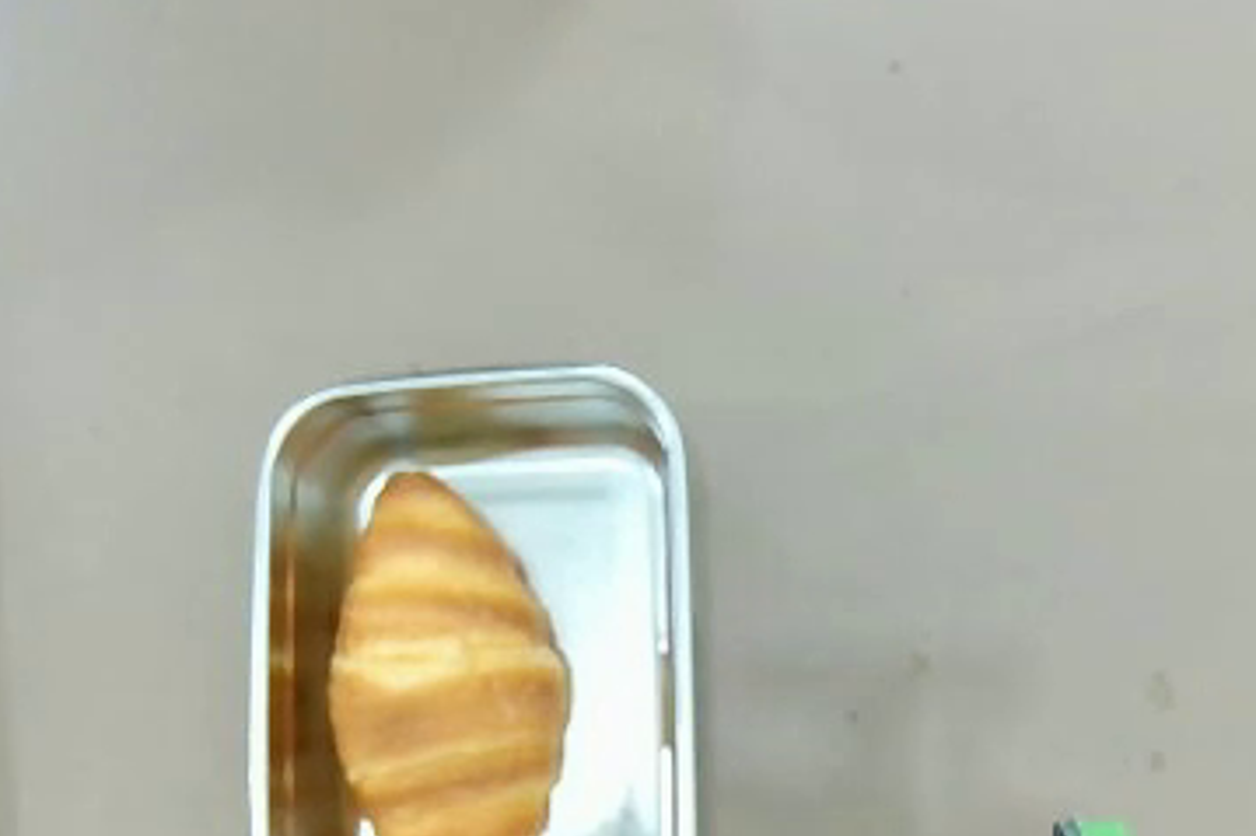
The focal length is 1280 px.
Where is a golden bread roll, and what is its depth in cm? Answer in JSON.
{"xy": [446, 680], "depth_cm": 35.7}
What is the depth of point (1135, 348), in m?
0.394
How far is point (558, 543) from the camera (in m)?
0.403
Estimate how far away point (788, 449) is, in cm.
40.3
